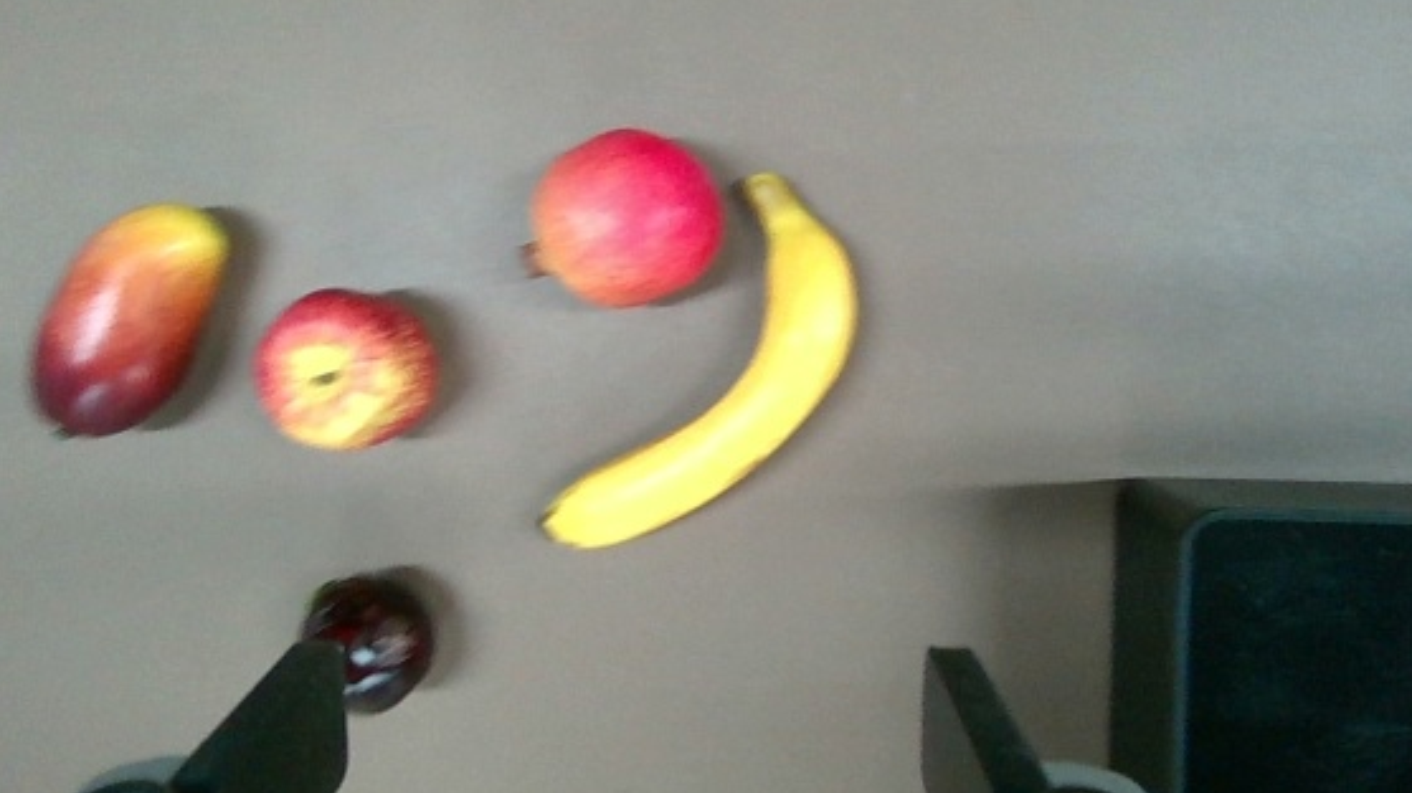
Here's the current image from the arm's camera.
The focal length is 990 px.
Input: How far from the small dark red fruit at [363, 637] is the yellow banana at [746, 386]? Give it in cm. No need to be exact. Number only.
Output: 20
Input: Judging by the image, how wide do you think the round red fruit at [629, 216] is? Give it in cm. No need to be exact. Number only.
Output: 8
Input: How much distance separates the camera from the yellow banana at [746, 386]? Give it in cm. No need to be exact. Number only.
Output: 43
